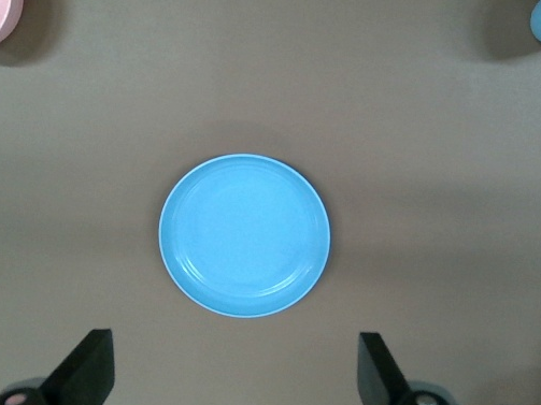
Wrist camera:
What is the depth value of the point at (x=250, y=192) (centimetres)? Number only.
49

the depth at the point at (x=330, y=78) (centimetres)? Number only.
46

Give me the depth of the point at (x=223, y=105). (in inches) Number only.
18

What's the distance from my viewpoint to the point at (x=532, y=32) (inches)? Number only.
17

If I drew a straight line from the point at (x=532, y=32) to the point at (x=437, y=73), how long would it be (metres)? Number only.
0.11

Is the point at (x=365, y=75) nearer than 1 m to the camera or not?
yes

